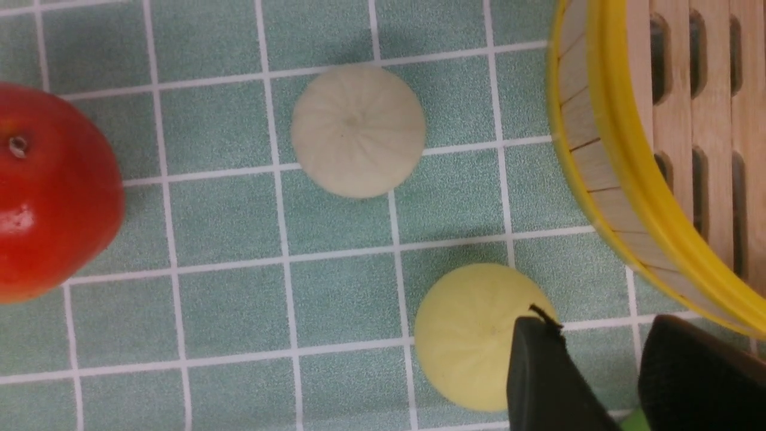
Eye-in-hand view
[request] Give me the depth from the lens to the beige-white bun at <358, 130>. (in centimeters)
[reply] roughly 19.0cm
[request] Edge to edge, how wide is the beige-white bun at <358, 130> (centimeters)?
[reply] roughly 5.0cm
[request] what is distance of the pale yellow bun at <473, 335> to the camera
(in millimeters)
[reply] roughly 187mm
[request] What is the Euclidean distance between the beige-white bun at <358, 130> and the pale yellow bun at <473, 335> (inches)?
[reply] roughly 3.2in
